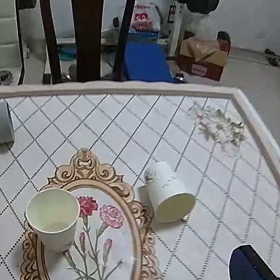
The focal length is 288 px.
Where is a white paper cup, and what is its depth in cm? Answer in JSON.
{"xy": [55, 219], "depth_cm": 39.4}
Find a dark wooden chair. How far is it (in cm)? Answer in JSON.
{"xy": [87, 26], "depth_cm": 118.1}
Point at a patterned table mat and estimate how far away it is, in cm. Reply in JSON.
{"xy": [196, 268], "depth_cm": 42.8}
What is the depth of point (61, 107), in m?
0.67
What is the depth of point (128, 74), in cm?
167.4
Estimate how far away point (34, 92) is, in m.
0.71
